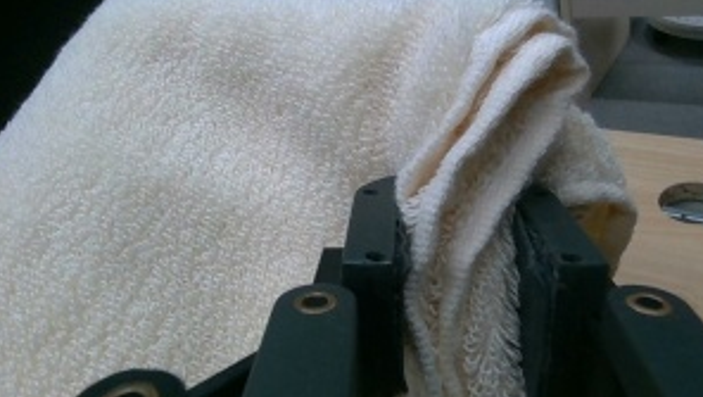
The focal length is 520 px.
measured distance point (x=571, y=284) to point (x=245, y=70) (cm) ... 9.9
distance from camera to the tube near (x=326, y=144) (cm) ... can't see any tube
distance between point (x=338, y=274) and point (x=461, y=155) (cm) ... 2.9
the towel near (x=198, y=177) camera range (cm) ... 13.3
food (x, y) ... food not found
